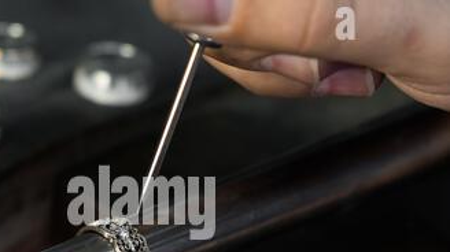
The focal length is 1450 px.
Depth of the jeweler's tool at (176, 110) from the viewer?
Options: 0.757 m | 0.163 m | 0.351 m
Answer: 0.351 m
